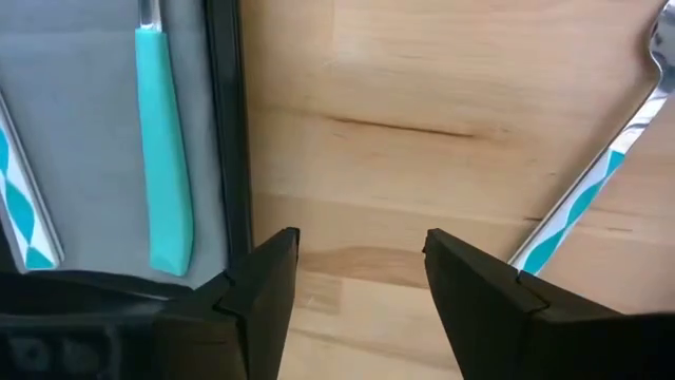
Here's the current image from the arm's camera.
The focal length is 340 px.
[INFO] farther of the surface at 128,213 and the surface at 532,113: the surface at 128,213
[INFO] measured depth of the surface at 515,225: 15.8 cm
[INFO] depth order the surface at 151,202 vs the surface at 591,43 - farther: the surface at 151,202
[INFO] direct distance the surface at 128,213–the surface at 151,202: 2.3 cm
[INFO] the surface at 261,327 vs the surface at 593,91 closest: the surface at 261,327
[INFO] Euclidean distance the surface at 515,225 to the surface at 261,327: 13.2 cm
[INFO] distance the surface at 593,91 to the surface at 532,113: 2.2 cm
